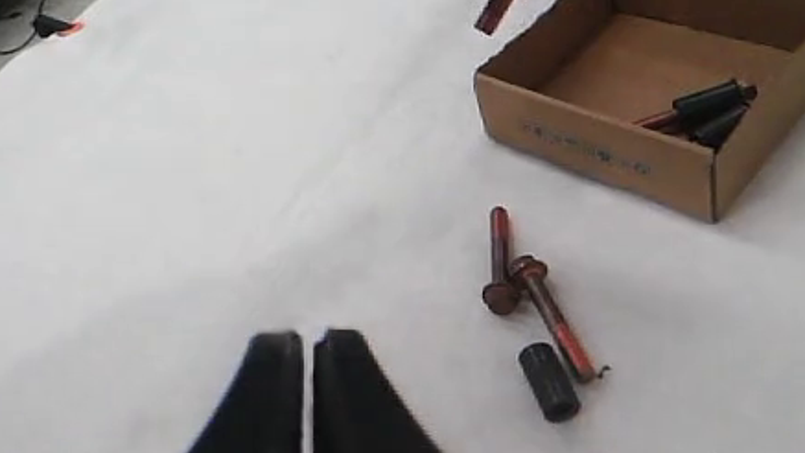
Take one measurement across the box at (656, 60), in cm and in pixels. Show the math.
Physical size ≈ 15.5 cm
Edge pixels: (541, 17), (799, 114)
Size in the image = √((799 − 541)² + (114 − 17)²) = 276 px
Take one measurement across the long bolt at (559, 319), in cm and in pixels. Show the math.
Physical size ≈ 7.4 cm
Edge pixels: (519, 256), (595, 376)
Size in the image = √((595 − 519)² + (376 − 256)²) = 142 px
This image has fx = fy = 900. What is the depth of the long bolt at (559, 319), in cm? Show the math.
Depth = focal length × physical size ÷ size in the image = 900 × 7.4 ÷ 142 = 46.9 cm
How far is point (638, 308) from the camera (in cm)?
44.7
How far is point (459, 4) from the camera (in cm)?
68.6
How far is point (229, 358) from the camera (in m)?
0.50
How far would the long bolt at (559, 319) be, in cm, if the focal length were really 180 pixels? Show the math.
Depth = focal length × physical size ÷ size in the image = 180 × 7.4 ÷ 142 = 9.4 cm
